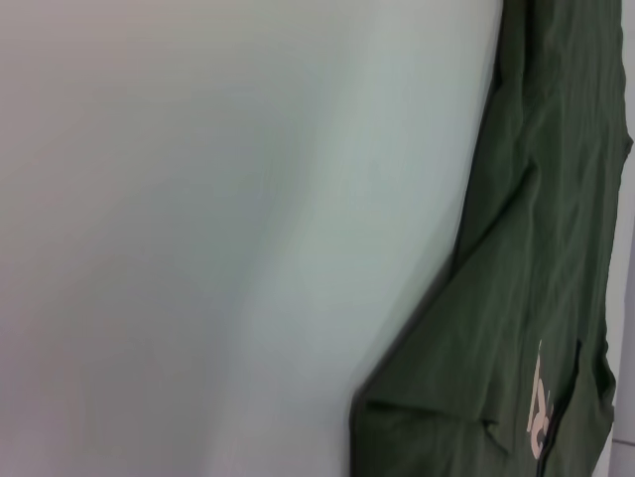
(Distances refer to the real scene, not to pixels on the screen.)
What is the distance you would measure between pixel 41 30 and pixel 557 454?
0.450m

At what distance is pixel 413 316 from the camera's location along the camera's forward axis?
218mm

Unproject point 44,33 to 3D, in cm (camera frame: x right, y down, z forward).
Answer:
(-3.9, -3.1, 9.0)

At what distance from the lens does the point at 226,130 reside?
126 millimetres

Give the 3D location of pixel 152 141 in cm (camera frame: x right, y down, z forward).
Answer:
(-2.8, -1.8, 10.9)

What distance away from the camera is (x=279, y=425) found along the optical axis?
14.8 cm

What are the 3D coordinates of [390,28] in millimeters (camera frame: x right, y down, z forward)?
(25, -67, 190)

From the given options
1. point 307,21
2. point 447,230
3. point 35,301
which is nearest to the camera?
point 35,301

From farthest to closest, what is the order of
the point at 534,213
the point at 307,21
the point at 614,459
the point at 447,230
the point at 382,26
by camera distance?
the point at 614,459 > the point at 534,213 > the point at 447,230 > the point at 382,26 > the point at 307,21

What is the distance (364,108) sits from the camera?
0.585 ft

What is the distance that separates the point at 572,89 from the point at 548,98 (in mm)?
173

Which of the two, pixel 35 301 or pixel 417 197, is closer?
pixel 35 301

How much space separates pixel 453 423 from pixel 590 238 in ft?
1.300

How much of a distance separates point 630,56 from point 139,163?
841 mm

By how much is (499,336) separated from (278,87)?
0.529ft

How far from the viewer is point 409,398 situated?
191mm

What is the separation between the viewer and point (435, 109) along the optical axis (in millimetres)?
227

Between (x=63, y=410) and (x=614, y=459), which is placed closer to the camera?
(x=63, y=410)

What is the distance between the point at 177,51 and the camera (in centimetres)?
11.3

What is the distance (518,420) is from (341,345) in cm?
20.9

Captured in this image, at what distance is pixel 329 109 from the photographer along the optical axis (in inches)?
6.33

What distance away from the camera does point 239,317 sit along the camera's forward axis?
132 mm
